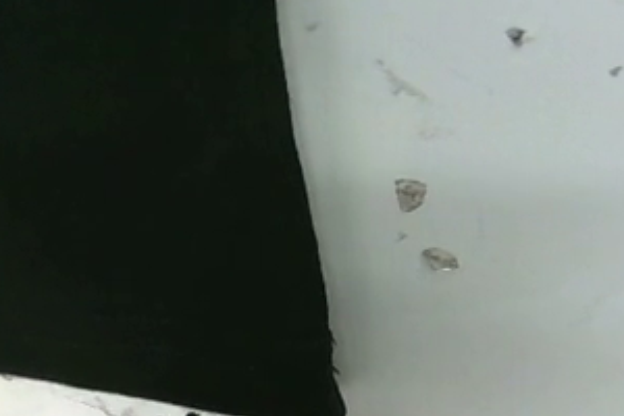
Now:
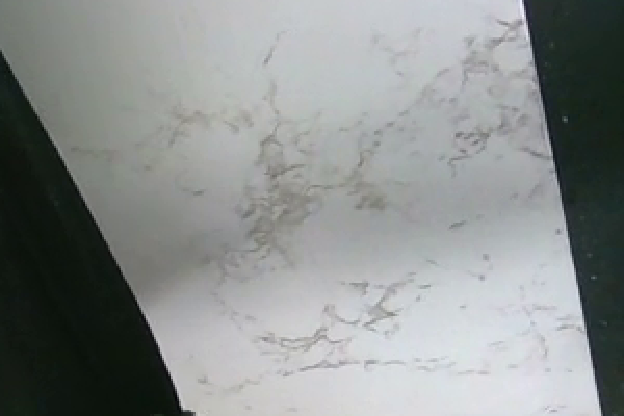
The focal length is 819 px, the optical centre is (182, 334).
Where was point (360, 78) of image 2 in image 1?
out of view
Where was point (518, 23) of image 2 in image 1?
out of view
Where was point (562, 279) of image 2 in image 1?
out of view
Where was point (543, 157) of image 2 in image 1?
out of view
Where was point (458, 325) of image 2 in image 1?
out of view
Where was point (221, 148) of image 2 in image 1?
out of view
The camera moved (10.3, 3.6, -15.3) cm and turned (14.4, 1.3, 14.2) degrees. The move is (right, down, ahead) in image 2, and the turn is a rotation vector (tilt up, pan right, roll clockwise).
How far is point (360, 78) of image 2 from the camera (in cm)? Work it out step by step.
Same point in image 1: out of view, so can't triangulate
Depth by eye ~ 21.9 cm
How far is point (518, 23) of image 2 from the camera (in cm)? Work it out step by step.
Same point in image 1: out of view, so can't triangulate
Depth by eye ~ 20.2 cm
